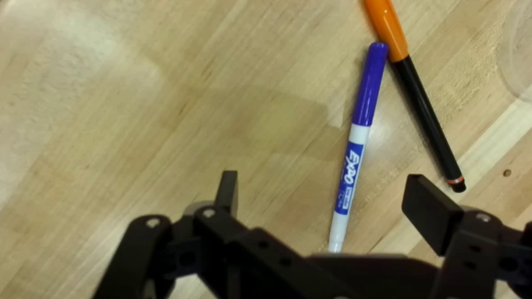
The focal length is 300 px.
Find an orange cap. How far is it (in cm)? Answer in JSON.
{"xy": [383, 15], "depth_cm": 16.4}
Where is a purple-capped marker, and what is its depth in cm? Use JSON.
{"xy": [375, 60], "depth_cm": 16.8}
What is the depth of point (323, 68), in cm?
17.4
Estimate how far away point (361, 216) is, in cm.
20.9
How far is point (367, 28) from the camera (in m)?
0.171
